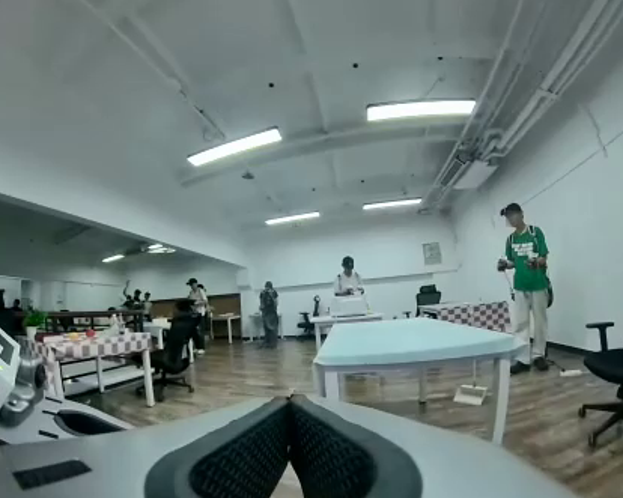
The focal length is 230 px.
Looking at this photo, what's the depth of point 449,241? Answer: About 522.2 cm.
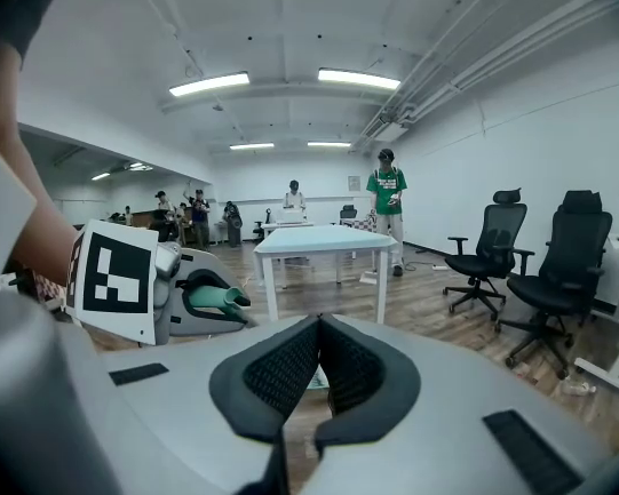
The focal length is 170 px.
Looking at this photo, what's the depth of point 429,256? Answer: About 282.2 cm.
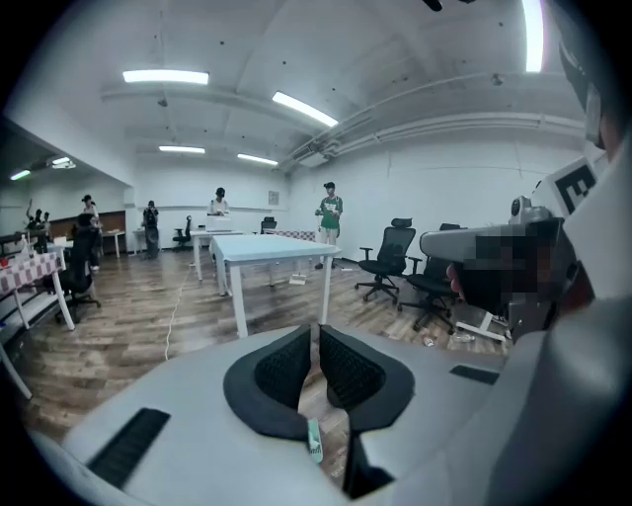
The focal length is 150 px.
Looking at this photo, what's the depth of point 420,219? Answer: About 239.6 cm.
